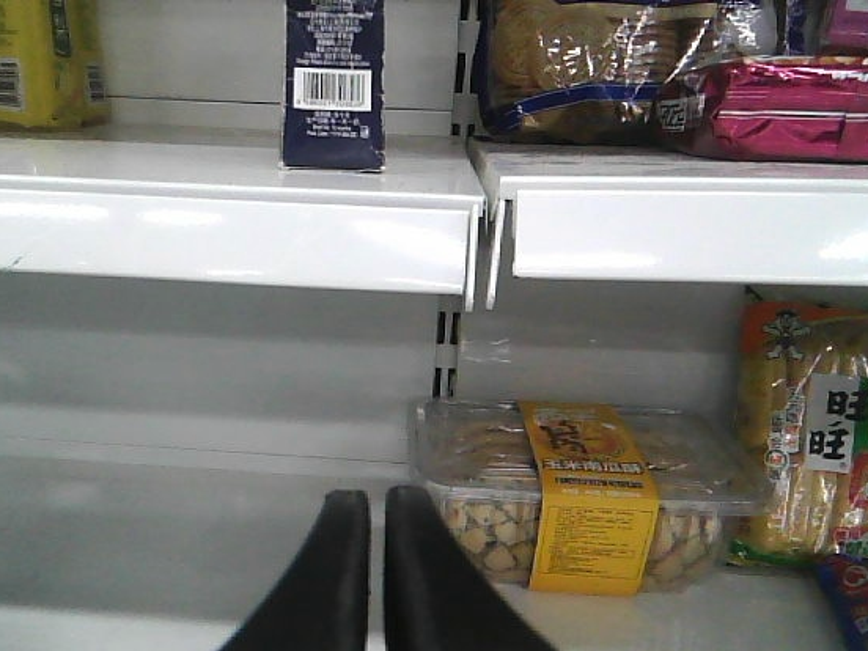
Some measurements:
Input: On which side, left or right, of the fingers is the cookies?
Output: Looks like right.
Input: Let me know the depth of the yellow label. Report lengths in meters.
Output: Estimated at 0.493 m.
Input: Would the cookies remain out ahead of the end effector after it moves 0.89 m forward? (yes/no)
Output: No.
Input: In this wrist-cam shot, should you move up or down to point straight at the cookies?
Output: Go up.
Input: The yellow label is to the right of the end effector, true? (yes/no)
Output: Yes.
